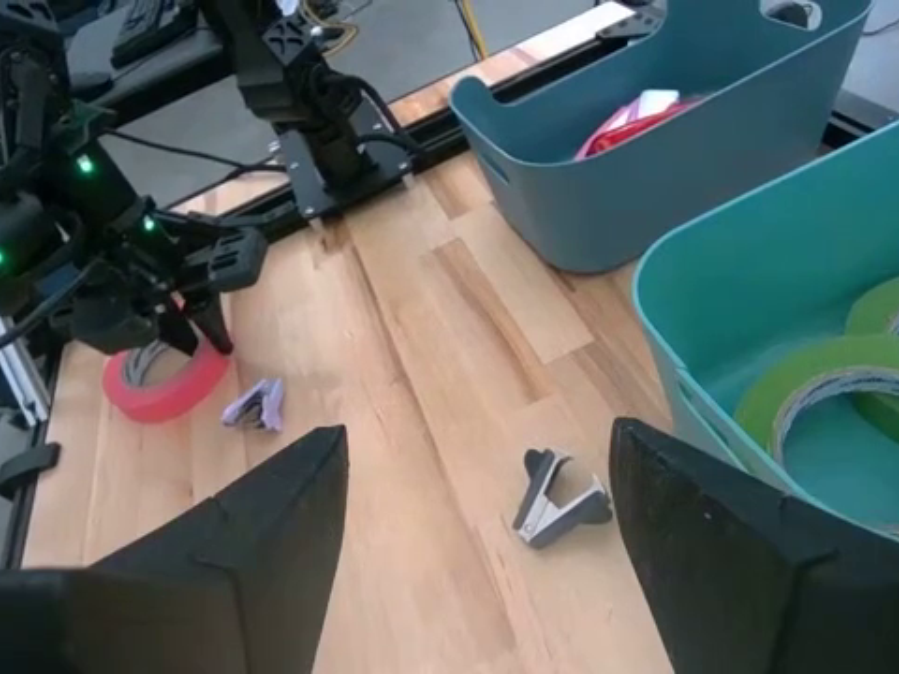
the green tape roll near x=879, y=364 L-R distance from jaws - 217 mm to the right
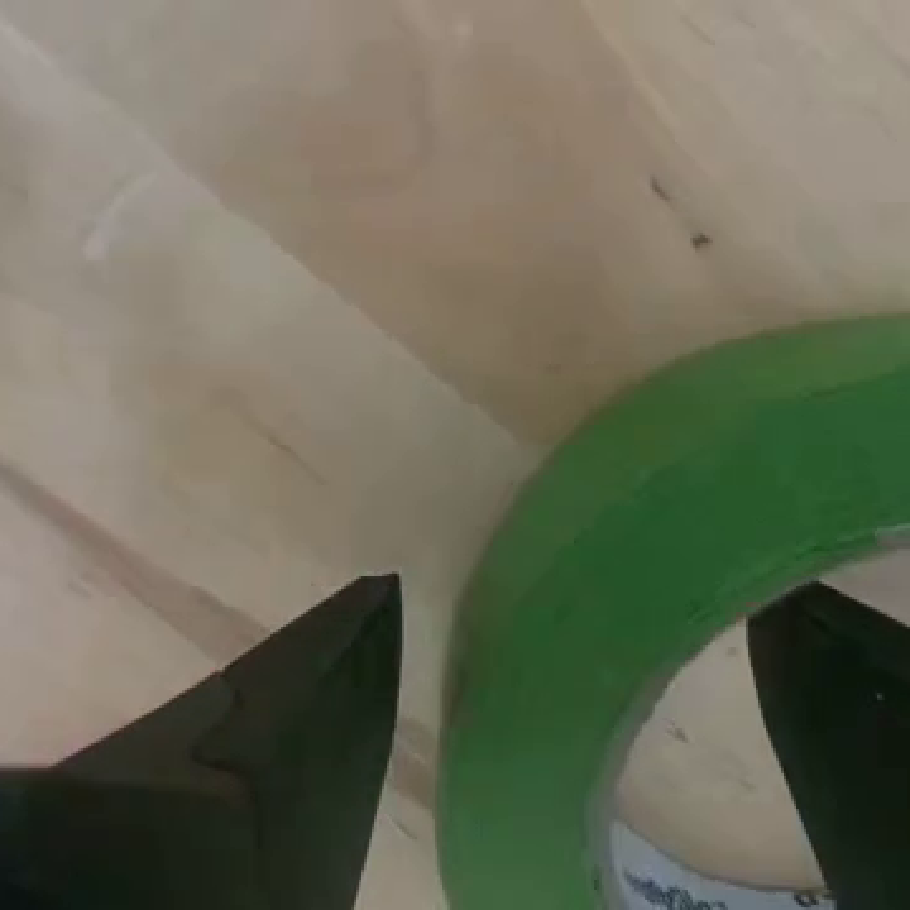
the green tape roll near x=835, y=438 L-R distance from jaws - 24 mm to the right
